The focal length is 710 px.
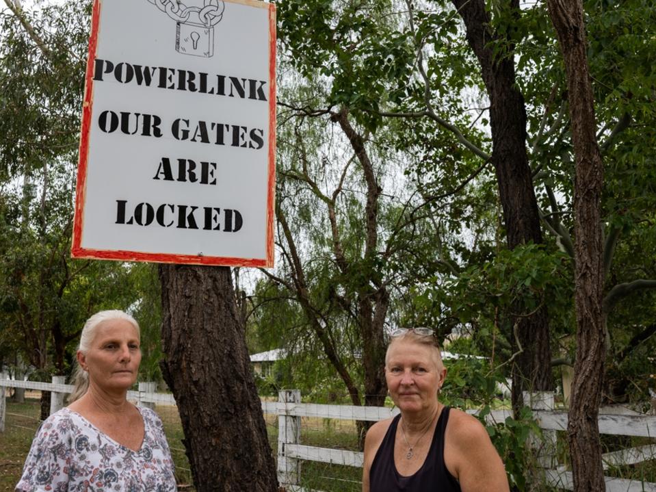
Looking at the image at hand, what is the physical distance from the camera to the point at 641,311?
956 centimetres

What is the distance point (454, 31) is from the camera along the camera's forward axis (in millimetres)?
7285

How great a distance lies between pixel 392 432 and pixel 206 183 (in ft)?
3.46

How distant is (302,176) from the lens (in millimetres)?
10751

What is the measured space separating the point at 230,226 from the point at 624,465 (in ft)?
12.1

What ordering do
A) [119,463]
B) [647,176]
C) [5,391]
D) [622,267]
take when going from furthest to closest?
[5,391] → [622,267] → [647,176] → [119,463]

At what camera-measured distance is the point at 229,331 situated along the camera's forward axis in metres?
2.85

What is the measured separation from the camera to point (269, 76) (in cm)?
263

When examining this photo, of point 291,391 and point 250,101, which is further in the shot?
point 291,391

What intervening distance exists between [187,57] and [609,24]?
366cm

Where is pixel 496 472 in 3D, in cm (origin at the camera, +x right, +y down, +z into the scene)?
(49, 66, 209)

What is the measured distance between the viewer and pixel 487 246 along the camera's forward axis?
932 centimetres

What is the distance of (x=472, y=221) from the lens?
982 centimetres

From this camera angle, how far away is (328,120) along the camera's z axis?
10.9 meters

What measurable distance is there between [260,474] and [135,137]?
1347 millimetres

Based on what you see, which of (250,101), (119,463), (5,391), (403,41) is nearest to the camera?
(119,463)

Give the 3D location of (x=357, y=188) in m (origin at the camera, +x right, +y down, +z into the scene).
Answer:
(0.45, -0.89, 11.07)

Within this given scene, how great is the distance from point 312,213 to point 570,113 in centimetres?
849

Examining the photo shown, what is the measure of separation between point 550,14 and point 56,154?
12.0 meters

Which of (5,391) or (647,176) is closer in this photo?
(647,176)

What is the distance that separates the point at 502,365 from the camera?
4.13 metres

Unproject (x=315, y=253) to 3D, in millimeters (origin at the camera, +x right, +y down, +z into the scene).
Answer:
(-184, 112, 10601)

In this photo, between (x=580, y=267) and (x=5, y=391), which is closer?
(x=580, y=267)
